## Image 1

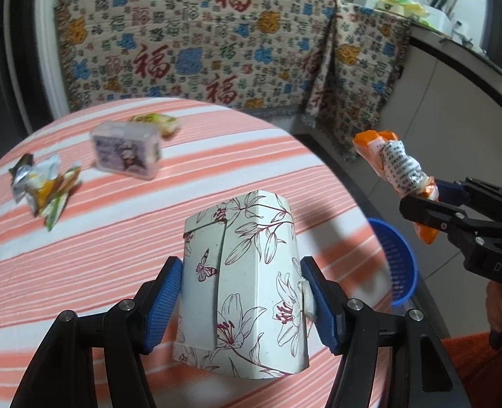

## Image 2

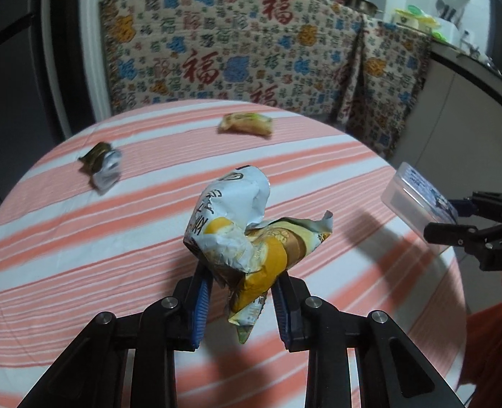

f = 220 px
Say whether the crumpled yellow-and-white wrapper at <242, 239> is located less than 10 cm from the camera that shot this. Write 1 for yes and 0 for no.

1

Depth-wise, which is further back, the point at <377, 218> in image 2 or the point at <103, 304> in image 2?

the point at <377, 218> in image 2

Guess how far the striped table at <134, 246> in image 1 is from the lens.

18.8 cm

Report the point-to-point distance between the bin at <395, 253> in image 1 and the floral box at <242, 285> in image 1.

62.3 cm

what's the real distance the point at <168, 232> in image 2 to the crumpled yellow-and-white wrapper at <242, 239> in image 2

13.4 cm

